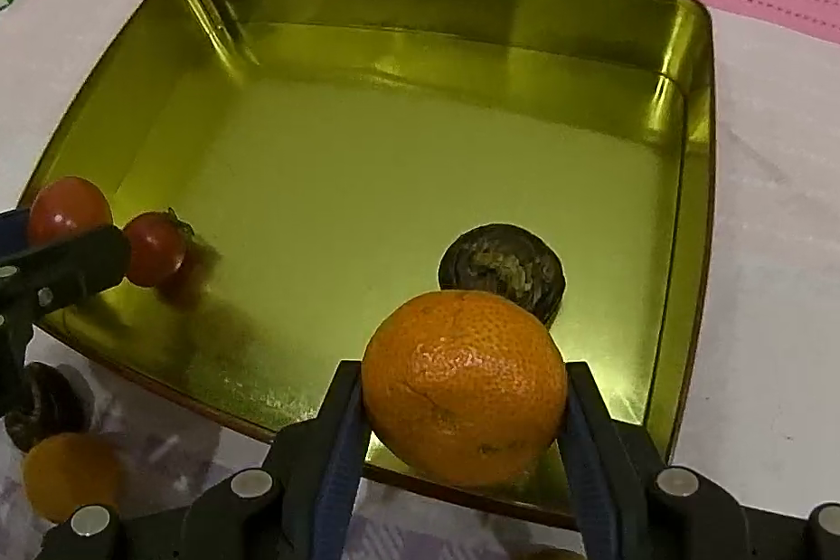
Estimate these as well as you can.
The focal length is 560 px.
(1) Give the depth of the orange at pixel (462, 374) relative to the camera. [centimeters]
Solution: 9.8 centimeters
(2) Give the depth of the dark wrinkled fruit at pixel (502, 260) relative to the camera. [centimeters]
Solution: 16.3 centimeters
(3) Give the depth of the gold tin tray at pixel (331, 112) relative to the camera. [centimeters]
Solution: 22.9 centimeters
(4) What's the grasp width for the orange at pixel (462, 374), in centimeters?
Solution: 4.0 centimeters
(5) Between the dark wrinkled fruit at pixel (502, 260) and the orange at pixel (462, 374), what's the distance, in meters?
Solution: 0.068 meters
